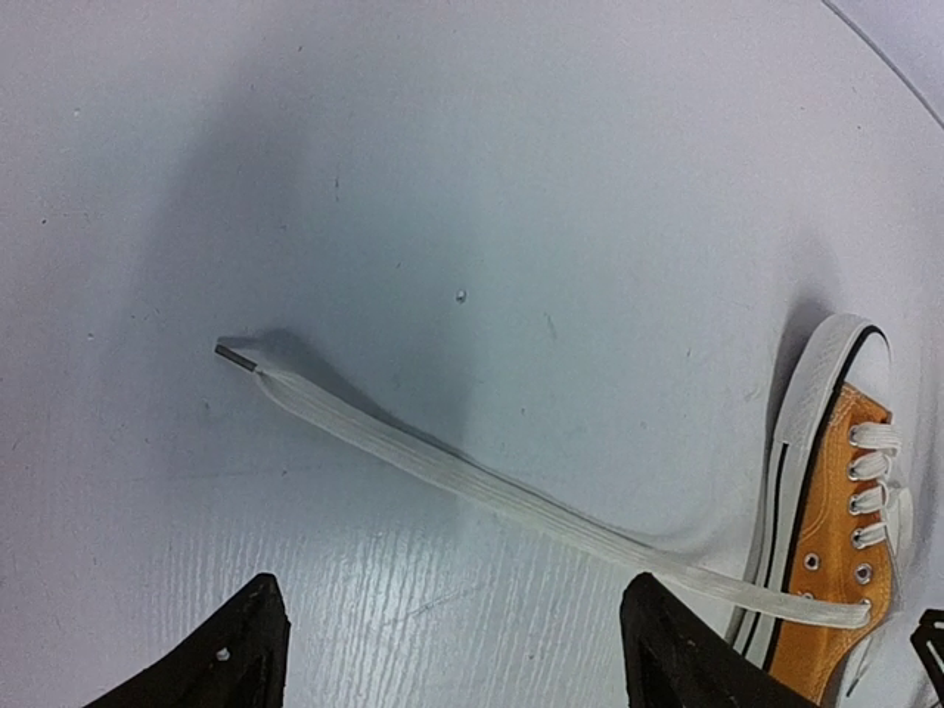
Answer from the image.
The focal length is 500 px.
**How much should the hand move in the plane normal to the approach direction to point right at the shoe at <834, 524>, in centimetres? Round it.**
right: 18, then down: 7

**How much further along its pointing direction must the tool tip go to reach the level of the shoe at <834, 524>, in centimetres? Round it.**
7

